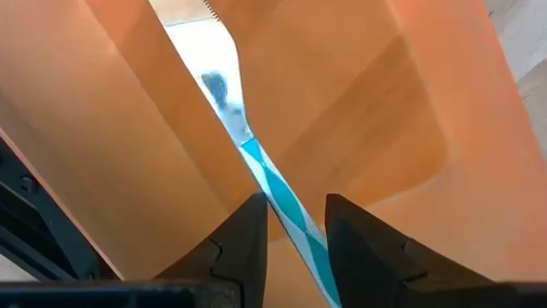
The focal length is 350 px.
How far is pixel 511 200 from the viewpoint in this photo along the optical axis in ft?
0.535

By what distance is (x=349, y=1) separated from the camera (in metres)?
0.137

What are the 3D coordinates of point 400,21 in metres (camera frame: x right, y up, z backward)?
(0.050, 0.052, -0.137)

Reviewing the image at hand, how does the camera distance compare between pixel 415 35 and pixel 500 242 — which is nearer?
pixel 415 35

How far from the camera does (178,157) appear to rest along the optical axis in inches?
6.90

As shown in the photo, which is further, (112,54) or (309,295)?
(309,295)

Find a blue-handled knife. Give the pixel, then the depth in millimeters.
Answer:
(278, 200), 104 millimeters

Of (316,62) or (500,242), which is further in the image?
(500,242)

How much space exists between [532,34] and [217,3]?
0.123 metres

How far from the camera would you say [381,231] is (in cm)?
7.8

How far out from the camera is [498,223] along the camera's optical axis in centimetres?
16.9

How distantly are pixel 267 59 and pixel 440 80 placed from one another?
0.073 metres

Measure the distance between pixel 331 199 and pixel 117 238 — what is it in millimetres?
81

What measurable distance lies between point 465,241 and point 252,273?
14.5 centimetres

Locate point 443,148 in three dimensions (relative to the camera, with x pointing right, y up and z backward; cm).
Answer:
(7.5, 0.3, -15.7)

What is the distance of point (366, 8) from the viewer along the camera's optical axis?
137mm

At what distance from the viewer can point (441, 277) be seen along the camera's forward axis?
5.9 centimetres

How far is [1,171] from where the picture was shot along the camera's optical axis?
0.161 m
